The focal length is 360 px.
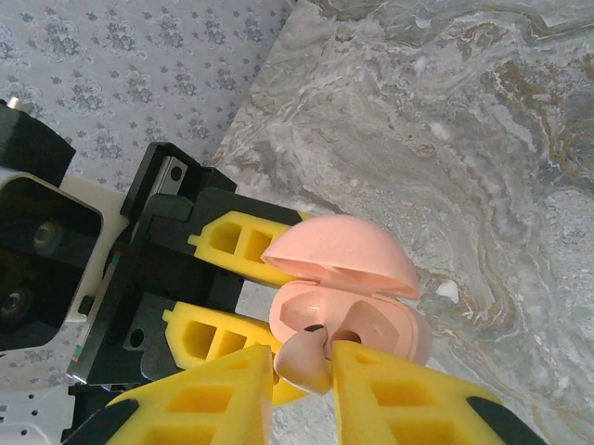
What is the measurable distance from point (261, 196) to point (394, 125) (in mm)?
227

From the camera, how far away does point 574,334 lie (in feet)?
0.86

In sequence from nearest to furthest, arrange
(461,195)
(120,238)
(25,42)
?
(120,238) → (461,195) → (25,42)

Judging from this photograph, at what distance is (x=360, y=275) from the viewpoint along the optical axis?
10.2 cm

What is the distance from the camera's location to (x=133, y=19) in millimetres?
594

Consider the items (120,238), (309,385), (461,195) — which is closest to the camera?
(309,385)

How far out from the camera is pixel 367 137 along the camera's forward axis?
0.46 meters

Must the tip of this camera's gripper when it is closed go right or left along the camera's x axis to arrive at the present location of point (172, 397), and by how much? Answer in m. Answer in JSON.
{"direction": "left", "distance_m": 0.024}

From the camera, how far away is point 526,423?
0.862 ft

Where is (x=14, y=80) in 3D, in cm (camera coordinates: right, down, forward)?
(-41.8, -20.9, 52.7)

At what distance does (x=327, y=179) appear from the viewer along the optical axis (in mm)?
483

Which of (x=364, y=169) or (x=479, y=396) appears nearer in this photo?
(x=479, y=396)

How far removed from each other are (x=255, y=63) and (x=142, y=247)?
26.94 inches

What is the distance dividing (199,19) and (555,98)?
58.9cm

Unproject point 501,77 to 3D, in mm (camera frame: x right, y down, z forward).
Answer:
(210, -150, 372)

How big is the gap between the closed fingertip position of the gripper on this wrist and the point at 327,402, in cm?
31.7

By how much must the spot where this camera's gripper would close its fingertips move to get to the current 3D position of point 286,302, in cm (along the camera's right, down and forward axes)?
(-0.5, -1.0, 2.0)

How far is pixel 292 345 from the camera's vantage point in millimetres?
88

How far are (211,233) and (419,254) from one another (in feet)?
0.88

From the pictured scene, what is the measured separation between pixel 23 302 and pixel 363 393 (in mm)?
125

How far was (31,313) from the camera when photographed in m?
0.13

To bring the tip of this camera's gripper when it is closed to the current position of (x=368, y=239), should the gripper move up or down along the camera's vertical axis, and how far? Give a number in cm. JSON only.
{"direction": "up", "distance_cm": 3.1}

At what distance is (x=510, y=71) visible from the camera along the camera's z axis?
36.9 cm

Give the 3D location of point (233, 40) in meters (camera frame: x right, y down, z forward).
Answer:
(-0.128, -0.357, 0.707)

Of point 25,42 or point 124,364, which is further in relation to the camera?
point 25,42

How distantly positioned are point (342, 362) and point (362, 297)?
0.03 metres

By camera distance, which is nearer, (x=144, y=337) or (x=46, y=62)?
(x=144, y=337)
